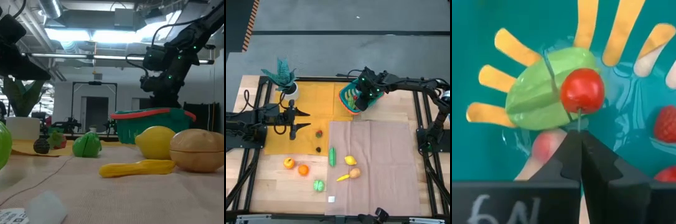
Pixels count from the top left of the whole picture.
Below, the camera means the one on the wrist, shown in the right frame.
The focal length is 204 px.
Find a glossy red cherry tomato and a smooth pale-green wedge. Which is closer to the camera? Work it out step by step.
Glossy red cherry tomato: at (582, 91), depth ≈ 10.9 cm
Smooth pale-green wedge: at (541, 96), depth ≈ 13.9 cm
Compare the depths: 10.9 < 13.9
Answer: glossy red cherry tomato
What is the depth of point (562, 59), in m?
0.14
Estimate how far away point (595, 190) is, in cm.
6.9
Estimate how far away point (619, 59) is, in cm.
16.2
